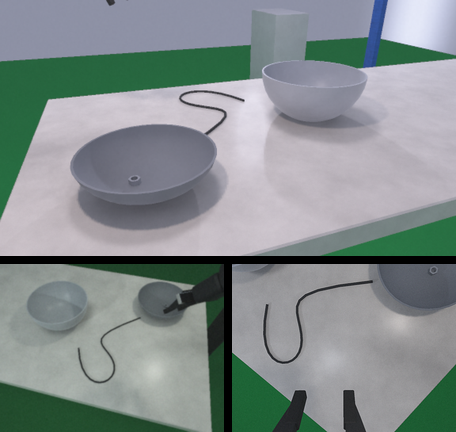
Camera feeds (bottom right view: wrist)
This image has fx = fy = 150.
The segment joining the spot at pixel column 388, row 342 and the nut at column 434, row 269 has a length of 152 mm.
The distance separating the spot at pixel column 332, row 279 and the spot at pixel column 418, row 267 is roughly 164 mm.
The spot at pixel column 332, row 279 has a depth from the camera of 297 mm.
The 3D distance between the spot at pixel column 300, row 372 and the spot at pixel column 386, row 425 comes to 213 mm.
